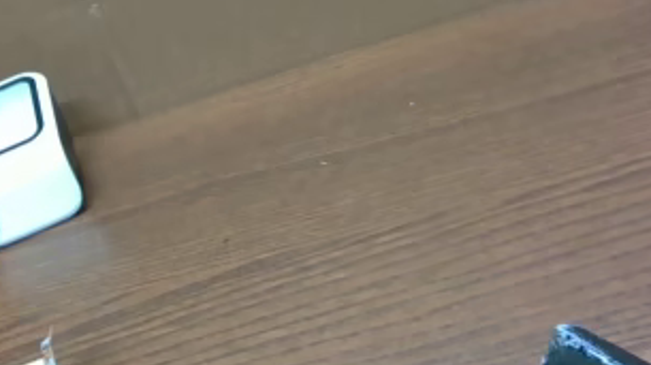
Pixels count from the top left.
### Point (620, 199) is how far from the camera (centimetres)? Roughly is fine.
~38 centimetres

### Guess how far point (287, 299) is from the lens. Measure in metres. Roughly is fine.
~0.38 metres

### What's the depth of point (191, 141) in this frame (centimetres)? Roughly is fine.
~57 centimetres

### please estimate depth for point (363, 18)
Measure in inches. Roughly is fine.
~24 inches

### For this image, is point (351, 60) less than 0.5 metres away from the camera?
nope

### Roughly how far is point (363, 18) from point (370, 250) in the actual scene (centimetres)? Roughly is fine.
~28 centimetres

